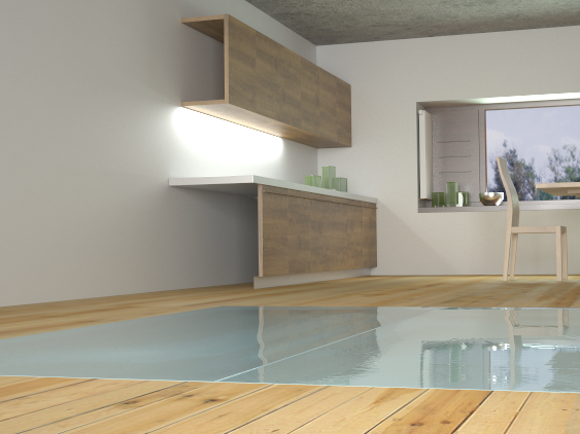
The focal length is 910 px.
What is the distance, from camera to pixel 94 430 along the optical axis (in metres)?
1.45

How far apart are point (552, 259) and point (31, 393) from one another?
761 centimetres

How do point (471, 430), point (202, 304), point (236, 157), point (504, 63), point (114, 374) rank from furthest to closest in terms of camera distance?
point (504, 63)
point (236, 157)
point (202, 304)
point (114, 374)
point (471, 430)

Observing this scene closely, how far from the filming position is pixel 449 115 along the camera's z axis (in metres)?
9.58

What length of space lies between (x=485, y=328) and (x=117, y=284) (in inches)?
134

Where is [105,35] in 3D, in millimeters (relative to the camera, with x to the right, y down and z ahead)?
(-1159, -1149, 5880)

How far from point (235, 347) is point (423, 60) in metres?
7.15

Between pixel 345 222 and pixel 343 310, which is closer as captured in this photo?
pixel 343 310

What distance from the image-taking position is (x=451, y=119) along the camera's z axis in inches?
377

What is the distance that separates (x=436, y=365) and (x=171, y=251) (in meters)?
4.67

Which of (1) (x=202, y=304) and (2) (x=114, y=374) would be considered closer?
(2) (x=114, y=374)

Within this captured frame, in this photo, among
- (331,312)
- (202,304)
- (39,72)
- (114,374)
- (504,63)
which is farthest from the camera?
(504,63)

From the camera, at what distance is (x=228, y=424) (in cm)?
147

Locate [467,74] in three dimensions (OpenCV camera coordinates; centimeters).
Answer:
(180, -145, 916)

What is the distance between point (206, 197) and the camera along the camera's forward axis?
23.6 ft

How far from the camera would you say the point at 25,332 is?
3266 mm

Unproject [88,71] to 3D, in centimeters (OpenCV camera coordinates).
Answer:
(-123, -89, 568)

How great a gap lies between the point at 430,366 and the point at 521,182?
7.58m

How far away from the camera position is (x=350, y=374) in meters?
1.99

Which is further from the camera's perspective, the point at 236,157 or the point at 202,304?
the point at 236,157

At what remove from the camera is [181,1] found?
22.5 ft

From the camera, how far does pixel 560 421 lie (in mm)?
1412

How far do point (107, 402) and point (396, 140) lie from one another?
791 centimetres
